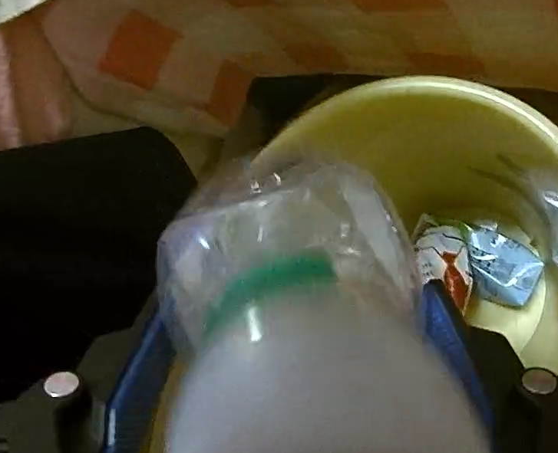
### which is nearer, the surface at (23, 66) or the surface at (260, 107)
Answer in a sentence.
The surface at (23, 66) is closer to the camera.

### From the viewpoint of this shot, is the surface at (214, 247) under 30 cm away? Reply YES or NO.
YES

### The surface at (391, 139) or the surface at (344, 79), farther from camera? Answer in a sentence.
I think the surface at (344, 79).

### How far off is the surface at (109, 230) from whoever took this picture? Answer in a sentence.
I'd say 30.7 cm.

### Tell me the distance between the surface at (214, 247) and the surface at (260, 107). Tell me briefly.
Just about 38.5 cm.

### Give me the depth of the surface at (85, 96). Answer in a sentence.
It's 33.4 cm away.

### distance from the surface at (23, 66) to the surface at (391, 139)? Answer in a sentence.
They're about 25.3 cm apart.

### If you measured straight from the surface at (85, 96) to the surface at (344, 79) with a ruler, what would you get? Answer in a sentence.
It's about 24.8 cm.

